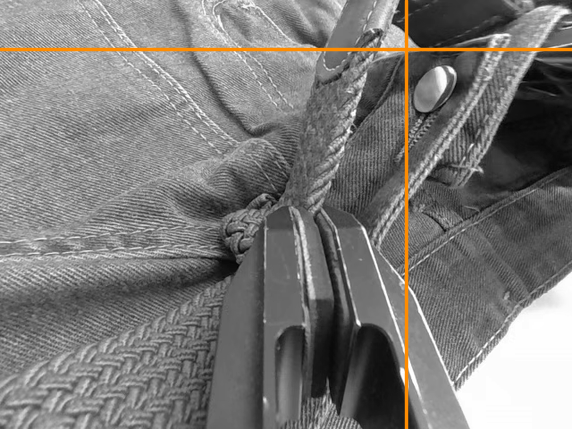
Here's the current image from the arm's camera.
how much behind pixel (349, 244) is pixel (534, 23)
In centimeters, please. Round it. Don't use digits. Three centimetres
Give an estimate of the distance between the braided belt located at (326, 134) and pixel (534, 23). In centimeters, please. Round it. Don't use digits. Seven centimetres
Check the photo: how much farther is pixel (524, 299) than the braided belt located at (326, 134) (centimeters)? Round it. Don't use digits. Six centimetres
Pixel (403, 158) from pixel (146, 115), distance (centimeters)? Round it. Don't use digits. Nine centimetres
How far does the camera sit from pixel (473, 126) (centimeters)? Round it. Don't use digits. Nine centimetres
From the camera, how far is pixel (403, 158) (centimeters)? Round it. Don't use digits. Eleven centimetres
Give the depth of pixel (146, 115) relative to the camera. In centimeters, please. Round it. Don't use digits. Thirteen centimetres
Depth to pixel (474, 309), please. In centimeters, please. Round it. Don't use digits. Fourteen centimetres
